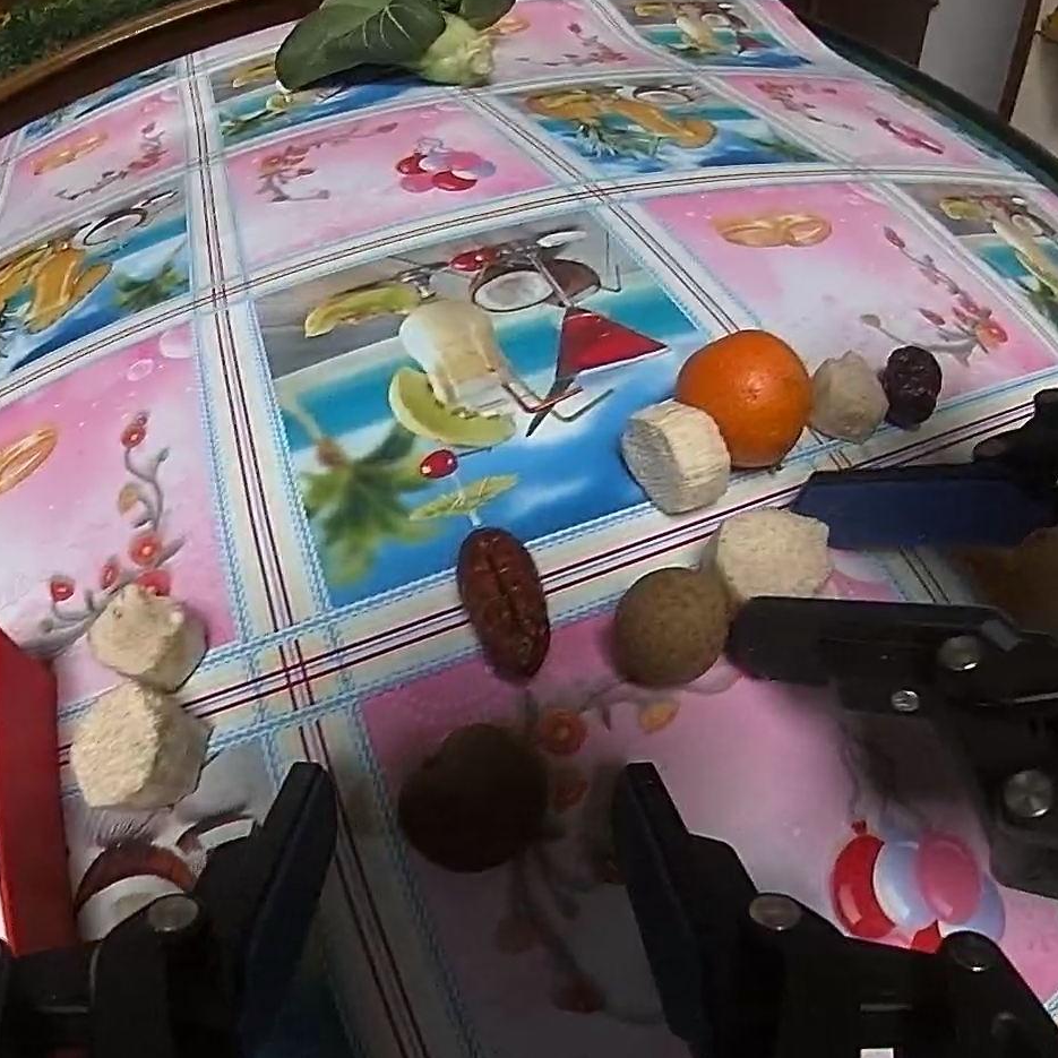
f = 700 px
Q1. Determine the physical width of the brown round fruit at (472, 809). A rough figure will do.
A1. roughly 3 cm

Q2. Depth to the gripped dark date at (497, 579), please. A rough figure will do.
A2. 13 cm, roughly.

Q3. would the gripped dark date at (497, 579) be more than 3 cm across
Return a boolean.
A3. false

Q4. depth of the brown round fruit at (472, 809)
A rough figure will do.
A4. It's roughly 12 cm from the lens.

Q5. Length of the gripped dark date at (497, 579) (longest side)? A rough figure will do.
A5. My estimate is 3 cm.

